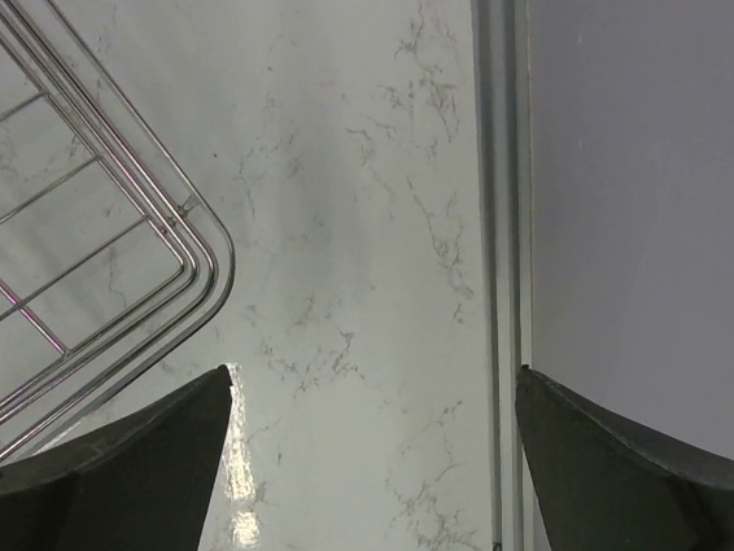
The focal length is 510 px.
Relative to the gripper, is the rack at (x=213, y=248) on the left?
yes
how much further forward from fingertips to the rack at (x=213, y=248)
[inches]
4.3
